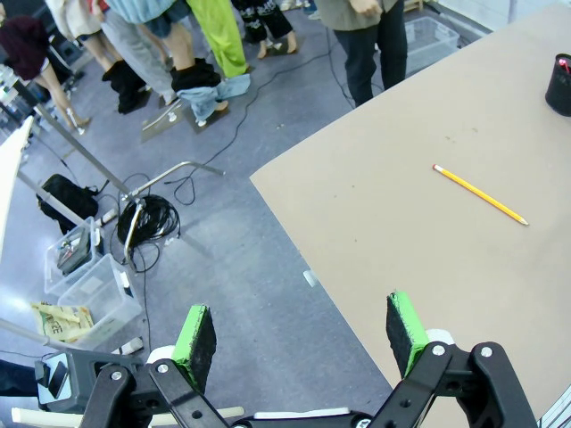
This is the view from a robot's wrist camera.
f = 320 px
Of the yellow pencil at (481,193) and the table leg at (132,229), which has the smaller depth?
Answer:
the yellow pencil
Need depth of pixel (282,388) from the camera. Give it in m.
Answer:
around 1.20m
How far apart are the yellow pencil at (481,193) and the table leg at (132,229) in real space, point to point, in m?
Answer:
around 1.76m
